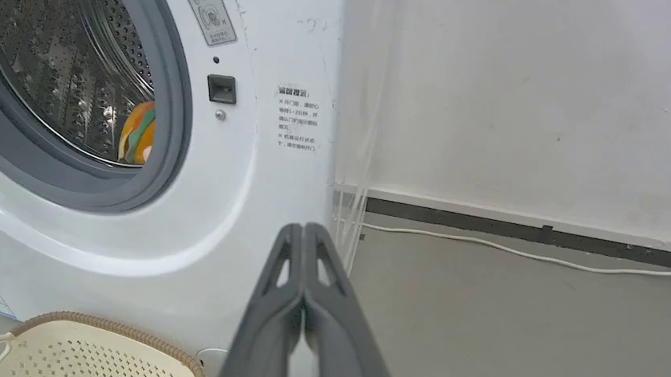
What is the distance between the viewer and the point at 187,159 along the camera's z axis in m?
0.36

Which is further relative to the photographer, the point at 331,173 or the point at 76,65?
the point at 76,65

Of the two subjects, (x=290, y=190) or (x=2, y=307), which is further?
(x=2, y=307)

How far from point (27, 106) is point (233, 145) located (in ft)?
1.19

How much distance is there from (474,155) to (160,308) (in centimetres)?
66.8

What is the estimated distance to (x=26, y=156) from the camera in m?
0.44

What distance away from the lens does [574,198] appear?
0.85 metres

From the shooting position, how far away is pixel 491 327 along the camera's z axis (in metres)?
0.73

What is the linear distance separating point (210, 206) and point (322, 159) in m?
0.14

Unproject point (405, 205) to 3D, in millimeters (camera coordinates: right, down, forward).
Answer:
(161, 40, 937)

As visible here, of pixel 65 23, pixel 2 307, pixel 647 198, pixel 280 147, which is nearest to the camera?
pixel 280 147

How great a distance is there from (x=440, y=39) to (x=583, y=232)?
0.51 m

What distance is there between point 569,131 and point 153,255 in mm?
758

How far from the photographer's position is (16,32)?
473 mm

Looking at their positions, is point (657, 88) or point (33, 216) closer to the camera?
point (33, 216)

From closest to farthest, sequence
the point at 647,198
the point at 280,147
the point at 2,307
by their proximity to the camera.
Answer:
the point at 280,147 → the point at 2,307 → the point at 647,198

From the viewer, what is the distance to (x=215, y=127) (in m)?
0.33

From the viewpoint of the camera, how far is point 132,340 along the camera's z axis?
0.48 m

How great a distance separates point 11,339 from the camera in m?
0.46

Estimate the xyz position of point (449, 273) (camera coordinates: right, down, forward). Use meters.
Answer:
(0.234, 0.177, 0.830)

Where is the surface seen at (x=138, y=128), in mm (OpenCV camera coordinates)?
(-261, -80, 499)

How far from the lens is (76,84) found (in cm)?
54.8

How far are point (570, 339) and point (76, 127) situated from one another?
0.88 m
